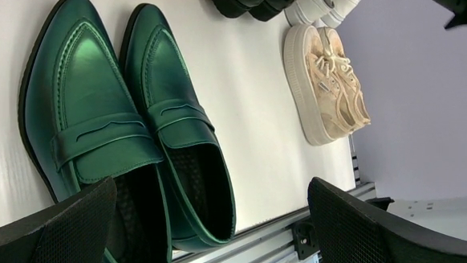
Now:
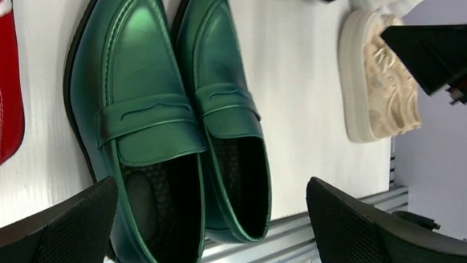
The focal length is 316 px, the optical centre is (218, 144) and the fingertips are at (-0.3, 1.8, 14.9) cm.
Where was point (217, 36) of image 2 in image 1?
[162, 58]
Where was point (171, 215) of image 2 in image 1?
[139, 231]
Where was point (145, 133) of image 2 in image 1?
[101, 151]
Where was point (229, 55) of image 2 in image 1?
[176, 74]
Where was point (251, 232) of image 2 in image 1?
[219, 235]
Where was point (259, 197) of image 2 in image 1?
[222, 201]
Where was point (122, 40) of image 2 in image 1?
[70, 69]
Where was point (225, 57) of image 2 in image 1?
[173, 76]
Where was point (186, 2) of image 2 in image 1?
[130, 31]
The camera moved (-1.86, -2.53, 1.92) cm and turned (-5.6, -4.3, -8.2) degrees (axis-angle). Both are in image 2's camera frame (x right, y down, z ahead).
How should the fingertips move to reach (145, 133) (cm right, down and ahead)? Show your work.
Same point in image 1: (101, 151)
Lens distortion: small
Without the rotation = (101, 151) rotated by (5.6, 4.3, 8.2) degrees = (129, 106)
Disparity in y = 106 - 133 = -27 px
Pixels from centre = 106 - 144 = -38 px
Depth = (focal length * move down - pixels from centre * move ahead) / disparity = (316 * (-2.53) - (-38) * 1.92) / (-27) = (-799.48 - (-72.96)) / (-27) = -726.52 / (-27) = 26.9 cm
Right of the camera = (x - centre x) * depth / focal length = (145 - 218) * 26.9 / 316 = -6.2 cm
Down from the camera = (y - centre y) * depth / focal length = (133 - 144) * 26.9 / 316 = -0.9 cm
From the fingertips = (right, down, depth) - fingertips = (-6.2, -0.9, 26.9) - (-0.3, 1.8, 14.9) = (-5.9, -2.7, 12.0) cm
Between the fingers? no
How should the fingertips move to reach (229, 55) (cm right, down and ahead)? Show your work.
Same point in image 1: (176, 74)
Lens distortion: small
Without the rotation = (176, 74) rotated by (5.6, 4.3, 8.2) degrees = (212, 38)
Disparity in x = 212 - 229 = -17 px
Pixels from centre = 212 - 218 = -6 px
Depth = (focal length * move right - pixels from centre * move ahead) / disparity = (316 * (-1.86) - (-6) * 1.92) / (-17) = (-587.76 - (-11.52)) / (-17) = -576.24 / (-17) = 33.9 cm
Right of the camera = (x - centre x) * depth / focal length = (229 - 218) * 33.9 / 316 = 1.2 cm
Down from the camera = (y - centre y) * depth / focal length = (55 - 144) * 33.9 / 316 = -9.5 cm
From the fingertips = (right, down, depth) - fingertips = (1.2, -9.5, 33.9) - (-0.3, 1.8, 14.9) = (1.5, -11.3, 19.0) cm
Between the fingers? no
